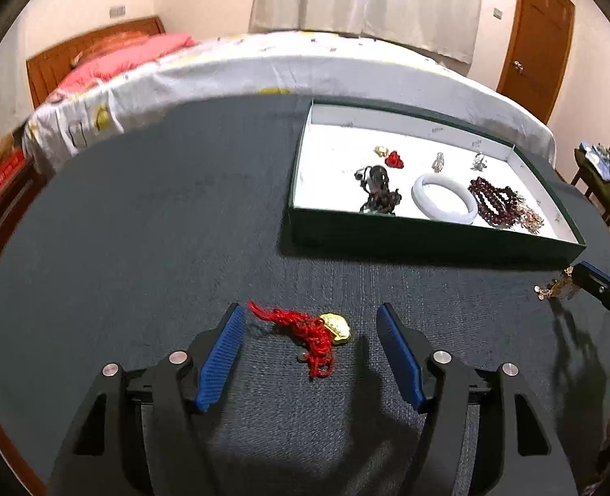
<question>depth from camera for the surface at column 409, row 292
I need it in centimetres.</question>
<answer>15.3</answer>
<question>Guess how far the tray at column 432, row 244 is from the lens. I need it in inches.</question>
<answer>6.3</answer>
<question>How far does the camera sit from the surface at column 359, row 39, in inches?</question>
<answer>48.6</answer>
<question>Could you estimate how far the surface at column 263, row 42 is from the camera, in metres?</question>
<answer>0.744</answer>
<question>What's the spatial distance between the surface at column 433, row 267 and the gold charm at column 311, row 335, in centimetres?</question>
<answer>10.2</answer>
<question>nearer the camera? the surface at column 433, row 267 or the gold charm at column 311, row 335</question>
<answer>gold charm at column 311, row 335</answer>
